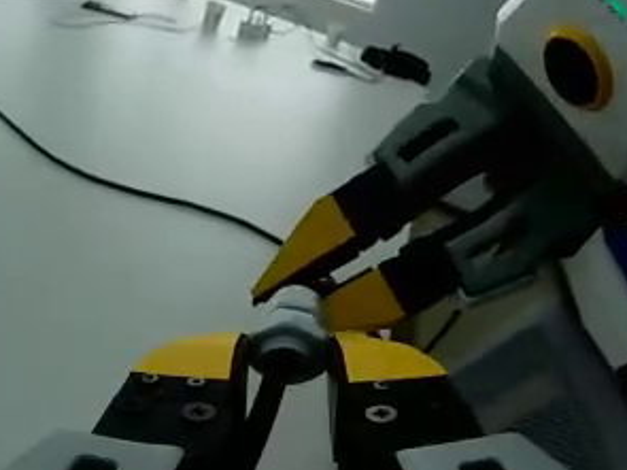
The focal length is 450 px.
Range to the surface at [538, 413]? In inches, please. 9.7 in
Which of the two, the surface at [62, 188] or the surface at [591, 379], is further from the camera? the surface at [62, 188]
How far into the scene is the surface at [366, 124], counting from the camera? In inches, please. 37.7 in
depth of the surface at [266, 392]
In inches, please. 4.3 in
